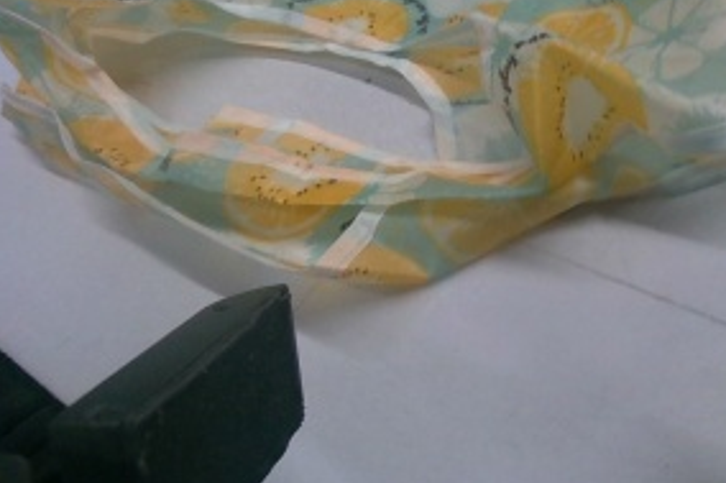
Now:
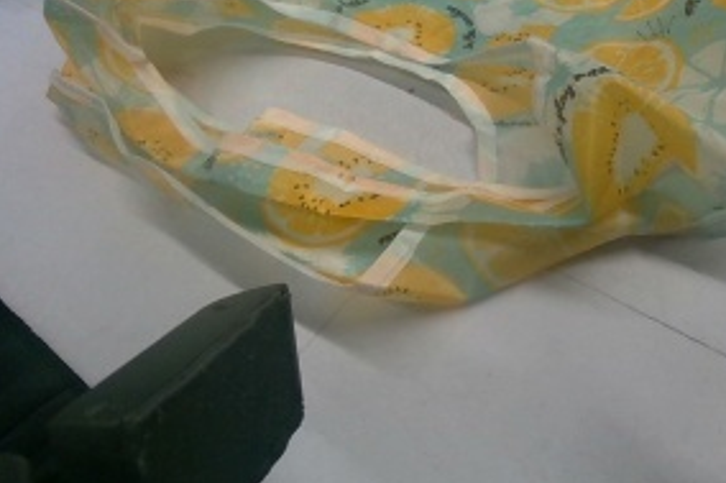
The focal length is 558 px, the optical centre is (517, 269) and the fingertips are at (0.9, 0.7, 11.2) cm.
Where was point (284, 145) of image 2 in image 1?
[239, 139]
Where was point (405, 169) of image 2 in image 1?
[362, 154]
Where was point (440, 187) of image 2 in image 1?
[399, 169]
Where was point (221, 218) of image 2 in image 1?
[182, 219]
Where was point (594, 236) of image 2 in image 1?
[554, 204]
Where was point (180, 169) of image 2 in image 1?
[137, 174]
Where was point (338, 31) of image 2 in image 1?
[291, 28]
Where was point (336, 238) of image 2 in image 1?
[298, 229]
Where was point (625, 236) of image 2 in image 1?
[584, 202]
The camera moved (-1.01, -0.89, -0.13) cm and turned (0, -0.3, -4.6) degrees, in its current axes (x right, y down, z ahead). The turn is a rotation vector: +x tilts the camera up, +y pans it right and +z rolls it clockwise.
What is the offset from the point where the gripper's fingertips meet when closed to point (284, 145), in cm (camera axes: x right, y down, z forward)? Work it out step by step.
In image 1: (239, 139)
Lens distortion: small
Without the rotation = (239, 139) rotated by (0, 0.3, 4.6) degrees = (254, 118)
Parallax in x = 254 - 284 = -30 px
Pixels from centre = 254 - 517 = -263 px
Depth = (focal length * move right - pixels from centre * move ahead) / parallax = (558 * (-1.01) - (-263) * (-0.13)) / (-30) = (-563.58 - 34.19) / (-30) = -597.77 / (-30) = 19.9 cm
Right of the camera = (x - centre x) * depth / focal length = (284 - 517) * 19.9 / 558 = -8.3 cm
Down from the camera = (y - centre y) * depth / focal length = (145 - 269) * 19.9 / 558 = -4.4 cm
Offset = (right, down, depth) - fingertips = (-8.3, -4.4, 19.9) - (0.9, 0.7, 11.2) = (-9.2, -5.1, 8.7) cm
Is that point where the fingertips would close? no
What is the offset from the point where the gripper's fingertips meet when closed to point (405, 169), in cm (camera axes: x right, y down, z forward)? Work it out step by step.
In image 1: (362, 154)
Lens distortion: small
Without the rotation = (362, 154) rotated by (0, 0.3, 4.6) degrees = (375, 142)
Parallax in x = 375 - 405 = -30 px
Pixels from centre = 375 - 517 = -142 px
Depth = (focal length * move right - pixels from centre * move ahead) / parallax = (558 * (-1.01) - (-142) * (-0.13)) / (-30) = (-563.58 - 18.46) / (-30) = -582.04 / (-30) = 19.4 cm
Right of the camera = (x - centre x) * depth / focal length = (405 - 517) * 19.4 / 558 = -3.9 cm
Down from the camera = (y - centre y) * depth / focal length = (169 - 269) * 19.4 / 558 = -3.5 cm
Offset = (right, down, depth) - fingertips = (-3.9, -3.5, 19.4) - (0.9, 0.7, 11.2) = (-4.8, -4.2, 8.2) cm
Is that point where the fingertips would close? no
